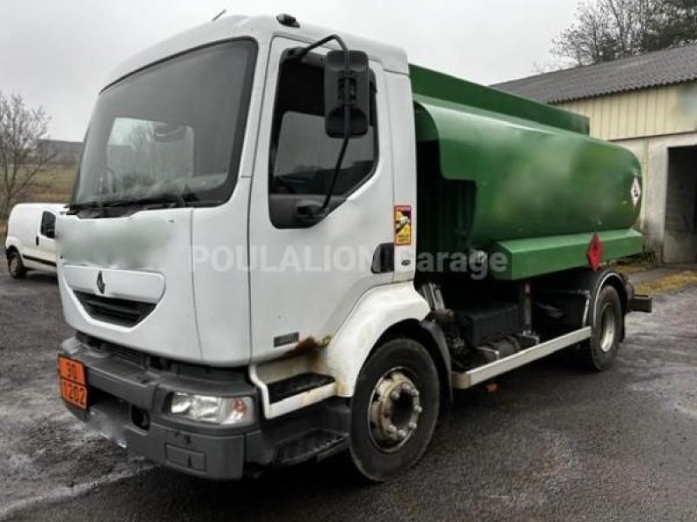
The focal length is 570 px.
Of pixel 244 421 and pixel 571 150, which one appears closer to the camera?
pixel 244 421

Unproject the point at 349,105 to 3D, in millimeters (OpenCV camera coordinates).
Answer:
(6, -718, 2617)

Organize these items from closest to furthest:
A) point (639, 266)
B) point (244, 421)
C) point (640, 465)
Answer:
point (244, 421) < point (640, 465) < point (639, 266)

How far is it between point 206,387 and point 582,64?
34.3 metres

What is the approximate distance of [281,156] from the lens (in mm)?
2834

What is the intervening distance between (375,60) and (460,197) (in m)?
1.15

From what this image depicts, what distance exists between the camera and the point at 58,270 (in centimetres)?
362

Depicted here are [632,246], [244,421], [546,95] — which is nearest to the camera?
[244,421]

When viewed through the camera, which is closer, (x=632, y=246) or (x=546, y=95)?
(x=632, y=246)

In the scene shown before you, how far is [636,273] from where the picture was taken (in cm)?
1338

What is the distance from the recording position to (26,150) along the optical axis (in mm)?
21688

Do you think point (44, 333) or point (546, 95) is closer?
point (44, 333)

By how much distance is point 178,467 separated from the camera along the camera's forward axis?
2.64 m

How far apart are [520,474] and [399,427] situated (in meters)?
0.84

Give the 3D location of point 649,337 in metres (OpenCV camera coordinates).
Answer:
(3.93, 1.01, 7.40)

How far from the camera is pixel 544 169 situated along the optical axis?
4605 millimetres

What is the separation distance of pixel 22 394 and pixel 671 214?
50.7 ft

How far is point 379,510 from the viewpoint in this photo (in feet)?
10.4

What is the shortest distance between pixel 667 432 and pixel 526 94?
15.6 meters

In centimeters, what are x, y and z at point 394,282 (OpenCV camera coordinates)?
(28, 13, 348)

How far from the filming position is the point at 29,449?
4.00m

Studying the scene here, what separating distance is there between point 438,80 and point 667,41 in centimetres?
2881

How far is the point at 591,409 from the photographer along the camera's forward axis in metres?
4.75
